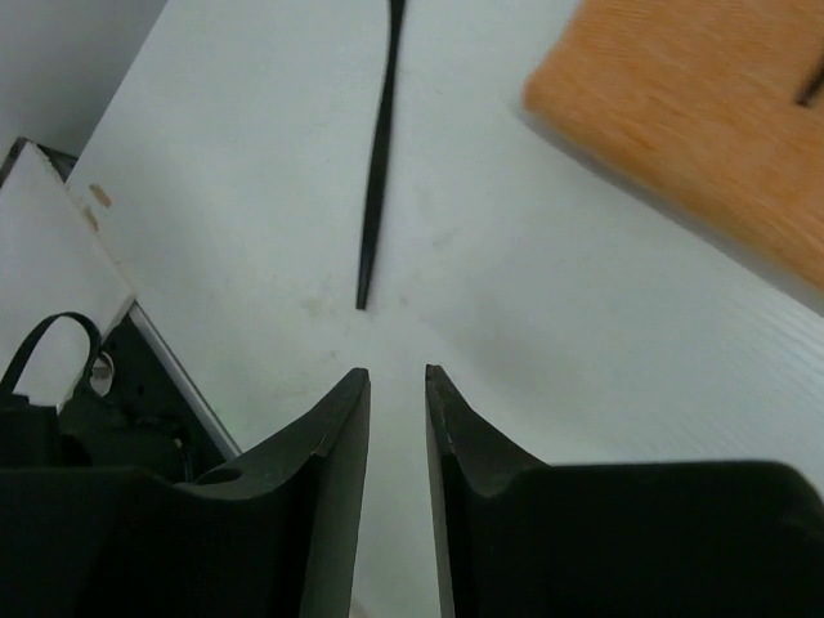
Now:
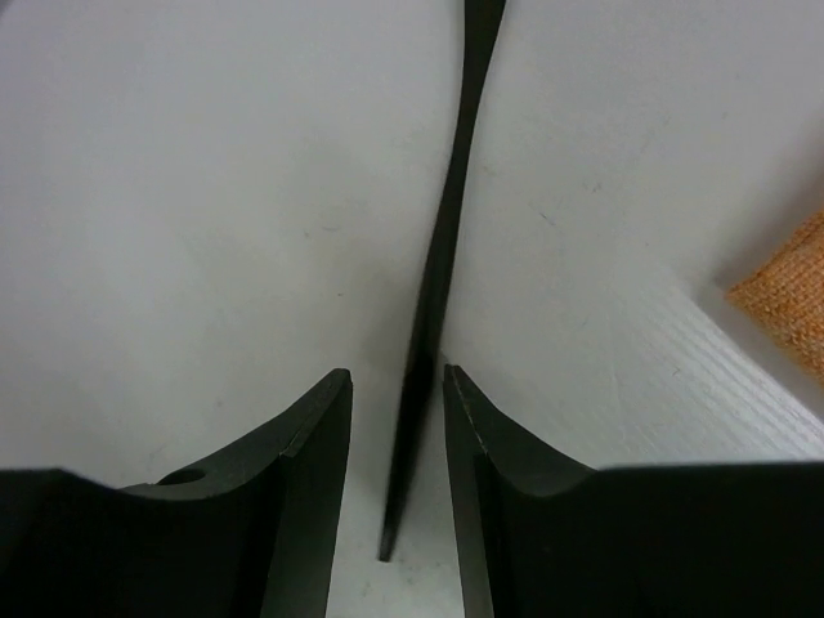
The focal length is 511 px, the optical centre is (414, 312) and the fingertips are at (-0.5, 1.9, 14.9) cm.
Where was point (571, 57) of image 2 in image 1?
out of view
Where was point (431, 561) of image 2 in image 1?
[398, 298]
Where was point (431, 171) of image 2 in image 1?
[376, 85]
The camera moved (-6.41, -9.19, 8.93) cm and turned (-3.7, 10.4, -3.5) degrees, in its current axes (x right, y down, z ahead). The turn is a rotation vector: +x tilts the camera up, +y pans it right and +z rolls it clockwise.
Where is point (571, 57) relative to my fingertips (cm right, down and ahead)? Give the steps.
In image 1: out of view, so can't triangulate
Depth ≈ 14.7 cm
Right of the camera = (x − centre x) × depth / focal length = (571 − 414) × 14.7 / 511 = 4.5 cm
Down from the camera = (y − centre y) × depth / focal length = (57 − 312) × 14.7 / 511 = -7.3 cm
Offset = (right, down, depth) − fingertips = (4.5, -7.3, 14.7) − (-0.5, 1.9, 14.9) = (5.0, -9.2, -0.2) cm
Between the fingers? no
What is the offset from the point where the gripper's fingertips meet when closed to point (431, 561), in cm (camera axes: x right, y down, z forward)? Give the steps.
In image 1: (398, 298)
Lens distortion: small
Without the rotation = (398, 298) rotated by (3.7, -10.4, 3.5) degrees = (305, 260)
Shift in y = 260 − 561 = -301 px
Pixels from centre = 260 − 312 = -52 px
Depth = (focal length × move down − pixels from centre × move ahead) / shift = (511 × (-9.19) − (-52) × 8.93) / (-301) = (-4696.09 − (-464.36)) / (-301) = -4231.73 / (-301) = 14.1 cm
Right of the camera = (x − centre x) × depth / focal length = (431 − 414) × 14.1 / 511 = 0.5 cm
Down from the camera = (y − centre y) × depth / focal length = (561 − 312) × 14.1 / 511 = 6.9 cm
Offset = (right, down, depth) − fingertips = (0.5, 6.9, 14.1) − (-0.5, 1.9, 14.9) = (1.0, 5.0, -0.8) cm
Between the fingers? no
